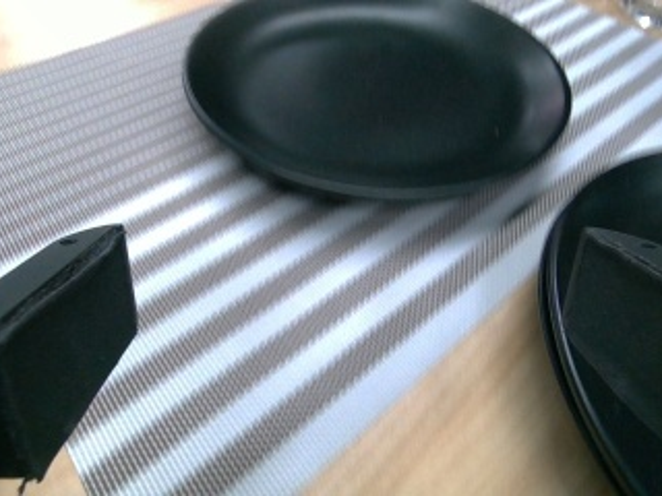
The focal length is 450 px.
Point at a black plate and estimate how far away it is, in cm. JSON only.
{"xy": [392, 100], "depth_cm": 26.2}
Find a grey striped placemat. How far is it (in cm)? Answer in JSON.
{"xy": [309, 296], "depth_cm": 18.8}
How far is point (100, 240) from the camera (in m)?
0.075
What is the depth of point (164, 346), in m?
0.173
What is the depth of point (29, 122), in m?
0.250
